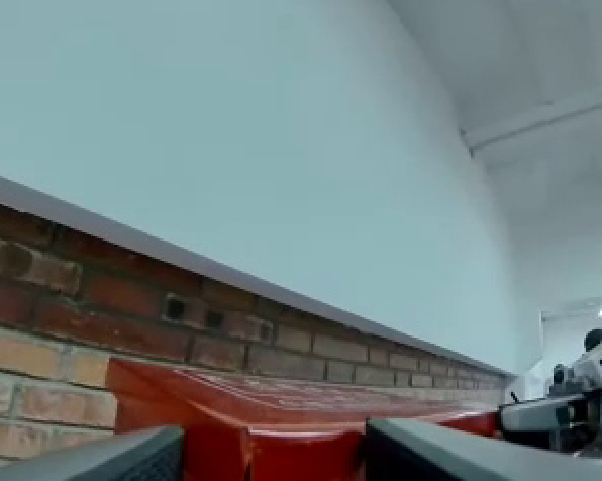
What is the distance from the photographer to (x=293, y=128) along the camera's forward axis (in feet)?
1.905

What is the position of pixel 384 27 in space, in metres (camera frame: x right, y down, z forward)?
(0.389, -0.974, 1.247)

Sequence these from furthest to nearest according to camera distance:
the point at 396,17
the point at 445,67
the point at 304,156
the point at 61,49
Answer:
the point at 445,67 → the point at 396,17 → the point at 304,156 → the point at 61,49

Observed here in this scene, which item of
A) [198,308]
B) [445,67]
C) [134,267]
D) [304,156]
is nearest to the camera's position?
[134,267]

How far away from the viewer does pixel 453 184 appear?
55.82 inches

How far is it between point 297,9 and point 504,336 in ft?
7.454

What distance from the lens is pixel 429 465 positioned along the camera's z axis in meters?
0.072

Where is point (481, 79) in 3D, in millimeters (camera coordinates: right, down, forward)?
(1219, -1097, 1820)

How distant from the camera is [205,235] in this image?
1.277 ft

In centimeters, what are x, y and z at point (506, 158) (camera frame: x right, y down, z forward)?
(177.4, -73.4, 239.1)

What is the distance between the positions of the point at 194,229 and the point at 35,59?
0.293 meters

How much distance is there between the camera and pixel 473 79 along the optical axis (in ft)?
6.009

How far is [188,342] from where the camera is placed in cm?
45.8

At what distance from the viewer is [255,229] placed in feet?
1.496

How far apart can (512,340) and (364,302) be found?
236.2cm

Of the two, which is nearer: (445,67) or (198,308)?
(198,308)

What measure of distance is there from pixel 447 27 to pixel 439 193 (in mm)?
1150

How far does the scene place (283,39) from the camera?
0.634 metres

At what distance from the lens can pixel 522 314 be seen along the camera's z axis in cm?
264.3

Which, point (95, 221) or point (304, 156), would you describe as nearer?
point (95, 221)

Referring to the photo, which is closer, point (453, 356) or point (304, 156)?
point (304, 156)

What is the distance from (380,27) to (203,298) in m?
1.357

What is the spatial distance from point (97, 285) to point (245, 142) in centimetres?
31.5
